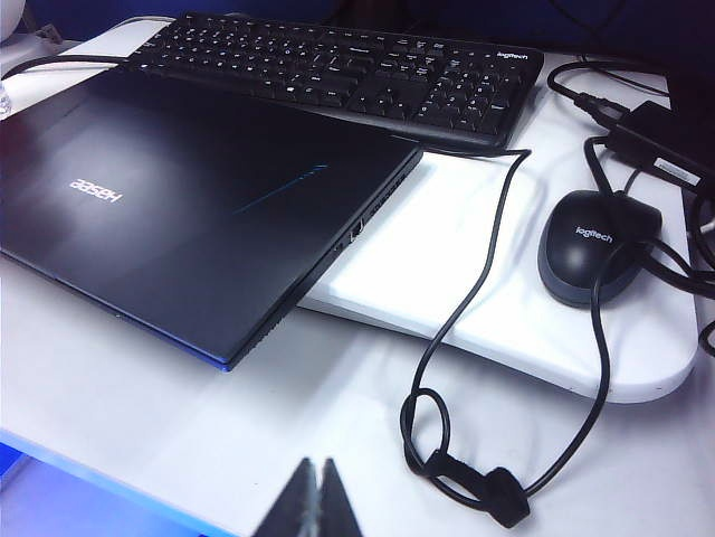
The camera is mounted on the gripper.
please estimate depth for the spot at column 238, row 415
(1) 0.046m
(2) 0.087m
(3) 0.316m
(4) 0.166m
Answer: 3
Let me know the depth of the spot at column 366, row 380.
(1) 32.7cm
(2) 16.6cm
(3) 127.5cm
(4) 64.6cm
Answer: 1
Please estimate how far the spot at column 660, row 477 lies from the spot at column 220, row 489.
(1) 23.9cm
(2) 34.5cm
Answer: 1
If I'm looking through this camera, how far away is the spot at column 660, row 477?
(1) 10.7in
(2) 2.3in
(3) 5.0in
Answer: 1
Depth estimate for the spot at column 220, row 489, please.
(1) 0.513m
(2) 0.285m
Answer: 2
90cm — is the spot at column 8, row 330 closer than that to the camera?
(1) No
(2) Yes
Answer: 2
